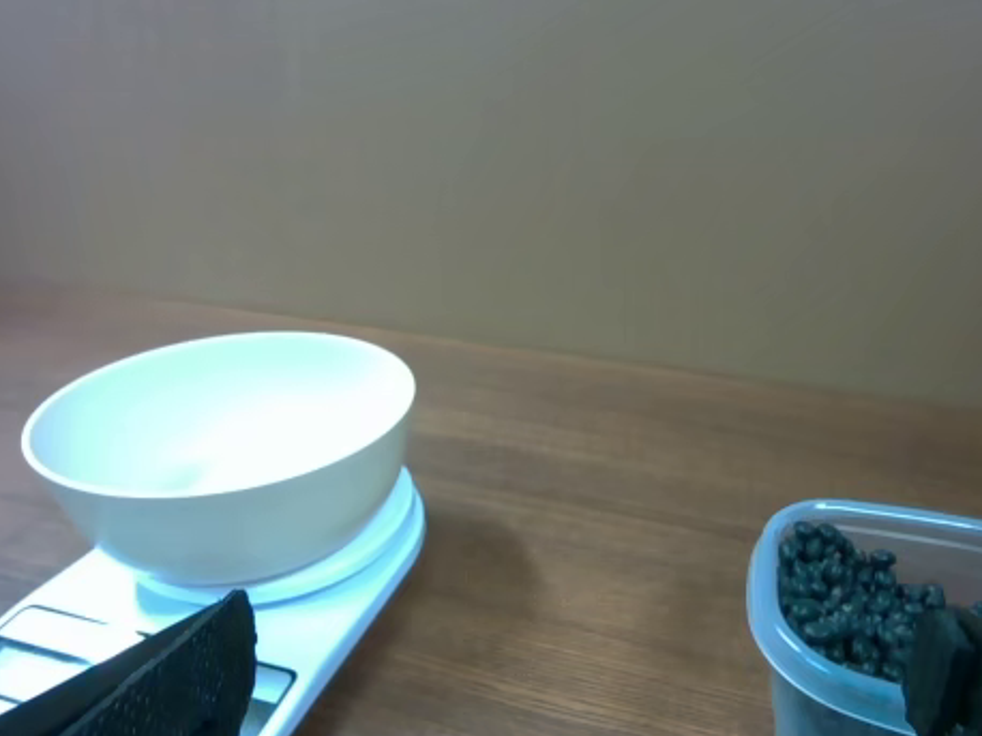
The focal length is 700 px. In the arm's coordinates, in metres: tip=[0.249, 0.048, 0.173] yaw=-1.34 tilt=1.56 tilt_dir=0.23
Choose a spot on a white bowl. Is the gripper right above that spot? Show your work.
White bowl: pixel (217, 449)
Going straight down, the gripper lands: below the picture
Gap right in the picture ≈ -0.208 m
Gap up in the picture ≈ 0.267 m
Picture right, in the arm's axes = (cos(yaw), sin(yaw)) = (cos(-1.34), sin(-1.34)) = (0.229, -0.973)
Picture up, in the arm's axes = (-sin(yaw), cos(yaw)) = (0.973, 0.229)
Move = gap right × picture right + gap up × picture up = -0.208 × (0.229, -0.973) + 0.267 × (0.973, 0.229) = (0.212, 0.264) m
Goal = tip + move = (0.249, 0.048) + (0.212, 0.264) = (0.461, 0.312) m
Length of the move = √(0.212² + 0.264²) = 0.339 m
Lined up (within 0.02 m)? 0.339 ≥ 0.02, so no
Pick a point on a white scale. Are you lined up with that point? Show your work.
White scale: pixel (88, 614)
Going straight down, the gripper lands: below the picture
Gap right in the picture ≈ -0.219 m
Gap up in the picture ≈ 0.162 m
Picture right, in the arm's axes = (cos(yaw), sin(yaw)) = (cos(-1.34), sin(-1.34)) = (0.229, -0.973)
Picture up, in the arm's axes = (-sin(yaw), cos(yaw)) = (0.973, 0.229)
Move = gap right × picture right + gap up × picture up = -0.219 × (0.229, -0.973) + 0.162 × (0.973, 0.229) = (0.107, 0.250) m
Goal = tip + move = (0.249, 0.048) + (0.107, 0.250) = (0.356, 0.298) m
Length of the move = √(0.107² + 0.250²) = 0.272 m
Lined up (within 0.02 m)? 0.272 ≥ 0.02, so no
